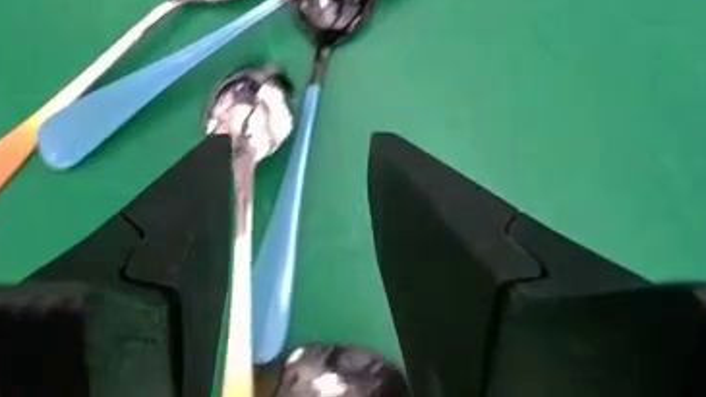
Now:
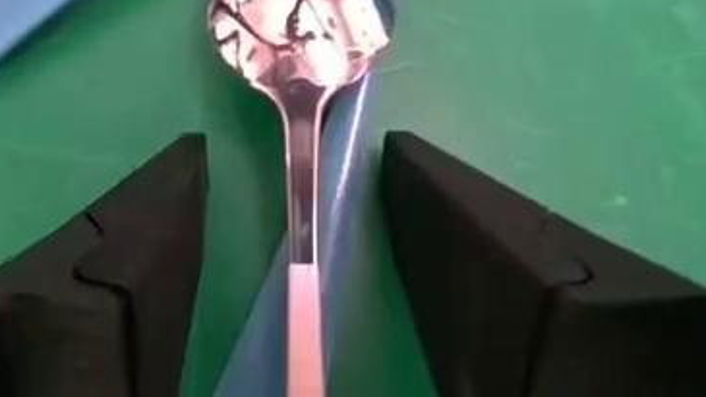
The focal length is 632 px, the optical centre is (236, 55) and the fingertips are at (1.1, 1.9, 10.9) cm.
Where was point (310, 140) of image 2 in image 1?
[249, 187]
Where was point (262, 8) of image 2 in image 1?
[232, 115]
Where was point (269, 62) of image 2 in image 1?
[234, 143]
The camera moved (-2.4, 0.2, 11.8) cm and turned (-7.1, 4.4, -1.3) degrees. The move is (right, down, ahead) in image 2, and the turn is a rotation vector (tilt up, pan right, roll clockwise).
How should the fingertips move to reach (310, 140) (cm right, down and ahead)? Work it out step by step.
Same point in image 1: (249, 187)
Lens distortion: small
With the camera's turn undone = (249, 187) rotated by (7.1, -4.4, 1.3) degrees = (198, 107)
Shift in x = 198 − 310 = -112 px
Pixels from centre = 198 − 236 = -38 px
Depth = (focal length × move right − pixels from centre × move ahead) ÷ shift = (632 × (-2.4) − (-38) × 11.8) ÷ (-112) = (-1516.8 − (-448.4)) ÷ (-112) = -1068.4 ÷ (-112) = 9.5 cm
Right of the camera = (x − centre x) × depth ÷ focal length = (310 − 236) × 9.5 ÷ 632 = 1.1 cm
Down from the camera = (y − centre y) × depth ÷ focal length = (140 − 55) × 9.5 ÷ 632 = 1.3 cm
Offset = (right, down, depth) − fingertips = (1.1, 1.3, 9.5) − (1.1, 1.9, 10.9) = (0.0, -0.6, -1.4) cm
Between the fingers? maybe
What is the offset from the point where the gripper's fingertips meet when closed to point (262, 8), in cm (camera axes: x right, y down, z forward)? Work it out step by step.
Same point in image 1: (232, 115)
Lens distortion: small
With the camera's turn undone = (232, 115) rotated by (7.1, -4.4, 1.3) degrees = (183, 36)
Shift in x = 183 − 262 = -79 px
Pixels from centre = 183 − 236 = -53 px
Depth = (focal length × move right − pixels from centre × move ahead) ÷ shift = (632 × (-2.4) − (-53) × 11.8) ÷ (-79) = (-1516.8 − (-625.4)) ÷ (-79) = -891.4 ÷ (-79) = 11.3 cm
Right of the camera = (x − centre x) × depth ÷ focal length = (262 − 236) × 11.3 ÷ 632 = 0.5 cm
Down from the camera = (y − centre y) × depth ÷ focal length = (8 − 55) × 11.3 ÷ 632 = -0.8 cm
Offset = (right, down, depth) − fingertips = (0.5, -0.8, 11.3) − (1.1, 1.9, 10.9) = (-0.6, -2.7, 0.4) cm
Between the fingers? no
